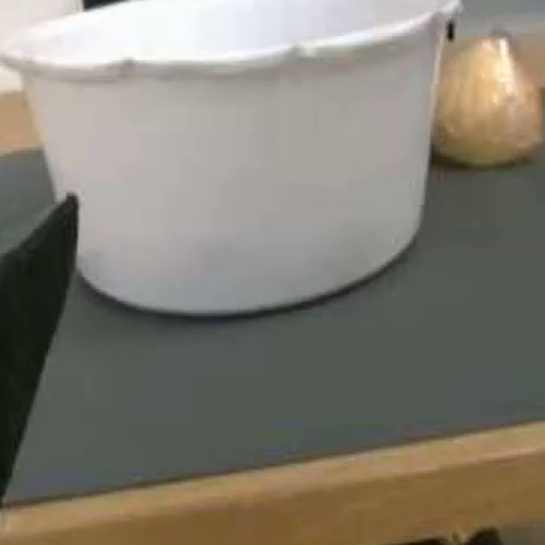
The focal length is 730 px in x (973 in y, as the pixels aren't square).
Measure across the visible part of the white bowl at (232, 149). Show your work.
Real span ≈ 17.6 cm
Opposite edges: (50, 174), (429, 122)
Span in pixels = √((429 − 50)² + (174 − 122)²) = 383 px
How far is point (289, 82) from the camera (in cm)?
28.4
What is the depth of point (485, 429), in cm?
25.2
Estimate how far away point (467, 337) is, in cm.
29.8
